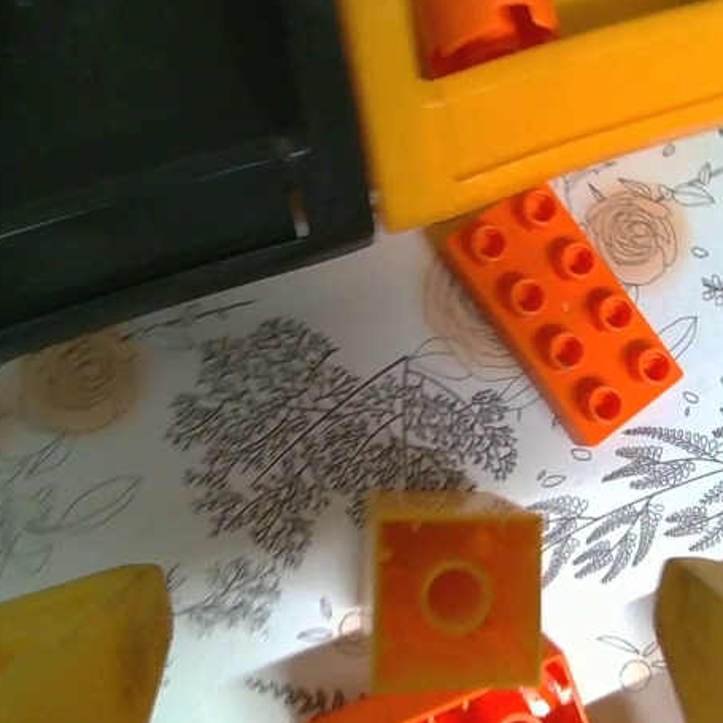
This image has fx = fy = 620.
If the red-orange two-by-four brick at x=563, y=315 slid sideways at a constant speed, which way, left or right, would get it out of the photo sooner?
right
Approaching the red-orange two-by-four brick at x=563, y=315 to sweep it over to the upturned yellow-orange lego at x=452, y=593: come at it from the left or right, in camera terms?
right
